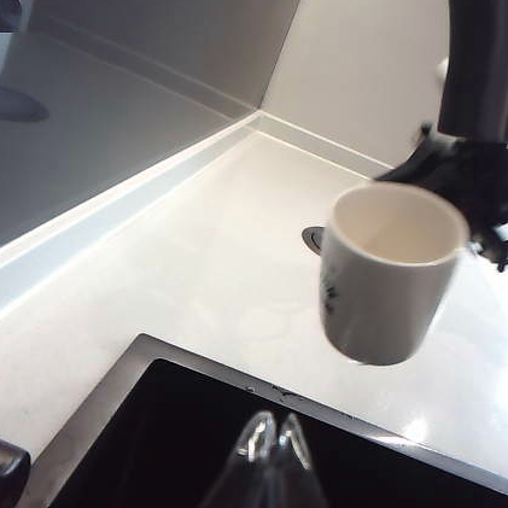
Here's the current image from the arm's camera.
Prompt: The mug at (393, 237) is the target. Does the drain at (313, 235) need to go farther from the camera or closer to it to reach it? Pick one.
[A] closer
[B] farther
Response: A

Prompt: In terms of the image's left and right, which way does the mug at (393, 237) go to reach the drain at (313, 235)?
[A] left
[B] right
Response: A

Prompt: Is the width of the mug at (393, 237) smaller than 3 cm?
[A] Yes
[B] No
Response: B

